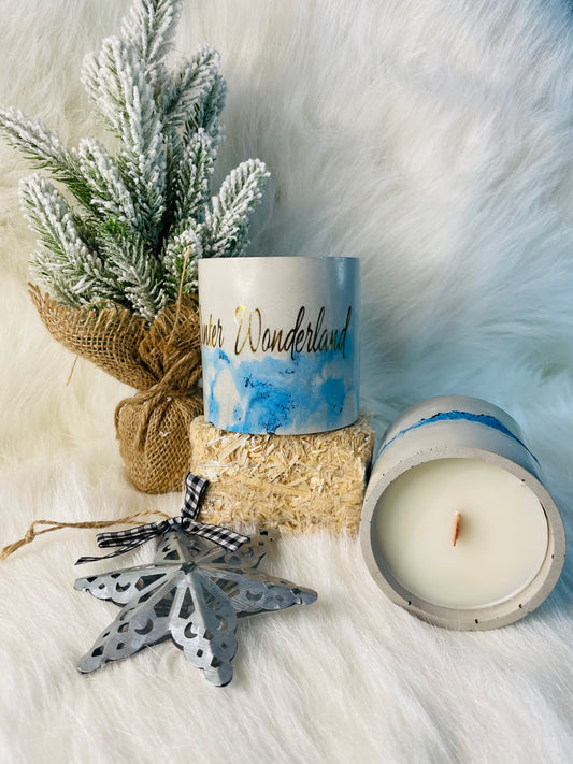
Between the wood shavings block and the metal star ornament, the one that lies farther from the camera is the wood shavings block.
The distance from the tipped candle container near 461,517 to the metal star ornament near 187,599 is 0.129 metres.
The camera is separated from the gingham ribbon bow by 0.484 metres.
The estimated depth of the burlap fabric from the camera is 0.533 metres.
